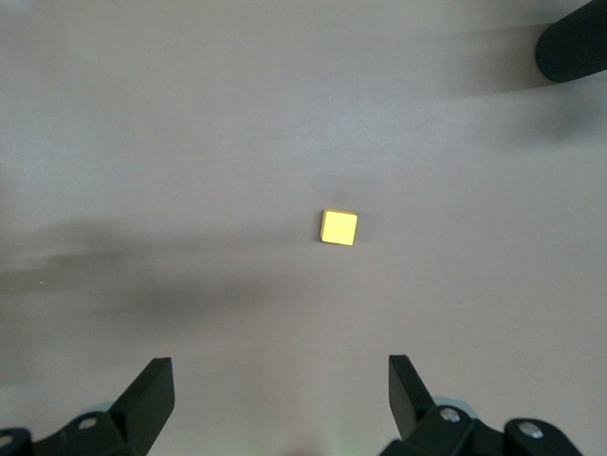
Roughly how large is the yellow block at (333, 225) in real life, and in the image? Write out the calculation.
Physical size ~ 5.8 cm
Edges: (320, 224), (356, 229)
Size in the image = sqrt((356 - 320)**2 + (229 - 224)**2) = 36 px
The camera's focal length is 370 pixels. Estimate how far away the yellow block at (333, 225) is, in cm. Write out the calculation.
Depth = focal length * physical size / size in the image = 370 * 5.8 / 36 = 59.6 cm
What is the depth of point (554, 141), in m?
0.619
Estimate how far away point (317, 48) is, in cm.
58.9
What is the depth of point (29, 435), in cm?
10.5
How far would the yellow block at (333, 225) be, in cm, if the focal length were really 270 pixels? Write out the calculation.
Depth = focal length * physical size / size in the image = 270 * 5.8 / 36 = 43.5 cm
